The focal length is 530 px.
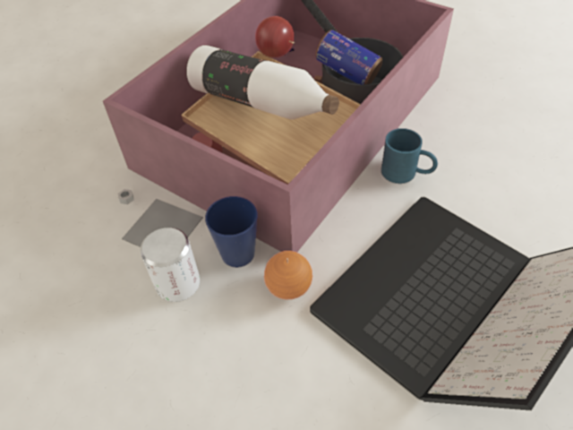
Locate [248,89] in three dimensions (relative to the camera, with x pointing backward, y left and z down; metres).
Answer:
(-0.941, 0.068, -0.224)

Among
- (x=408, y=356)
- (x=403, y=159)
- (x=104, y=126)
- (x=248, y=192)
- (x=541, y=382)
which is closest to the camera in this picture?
(x=541, y=382)

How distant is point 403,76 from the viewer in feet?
3.269

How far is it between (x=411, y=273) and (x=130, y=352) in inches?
18.21

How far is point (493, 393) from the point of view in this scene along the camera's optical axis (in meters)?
0.624

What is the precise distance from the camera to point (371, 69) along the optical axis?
102.4 centimetres

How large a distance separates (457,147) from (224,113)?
473 millimetres

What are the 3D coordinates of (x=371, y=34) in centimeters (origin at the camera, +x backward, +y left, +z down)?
(-123.3, -19.7, -42.0)

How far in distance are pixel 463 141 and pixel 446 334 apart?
44.9cm

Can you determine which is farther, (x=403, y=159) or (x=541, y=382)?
(x=403, y=159)

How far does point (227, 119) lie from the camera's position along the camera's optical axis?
1022 mm

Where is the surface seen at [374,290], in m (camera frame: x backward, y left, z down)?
(-0.852, -0.142, 0.122)

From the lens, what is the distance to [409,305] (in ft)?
2.729

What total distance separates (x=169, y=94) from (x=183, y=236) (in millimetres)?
378

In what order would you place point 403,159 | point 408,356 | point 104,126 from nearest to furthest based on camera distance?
point 408,356, point 403,159, point 104,126

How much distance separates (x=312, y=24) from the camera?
131.3 cm

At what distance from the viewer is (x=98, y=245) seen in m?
0.945

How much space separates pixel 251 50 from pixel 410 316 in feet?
2.401

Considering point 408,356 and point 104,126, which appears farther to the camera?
point 104,126

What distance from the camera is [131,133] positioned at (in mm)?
951

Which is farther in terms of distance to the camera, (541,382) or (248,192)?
(248,192)

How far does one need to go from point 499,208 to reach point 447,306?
0.816ft

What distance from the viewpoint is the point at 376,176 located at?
3.367ft
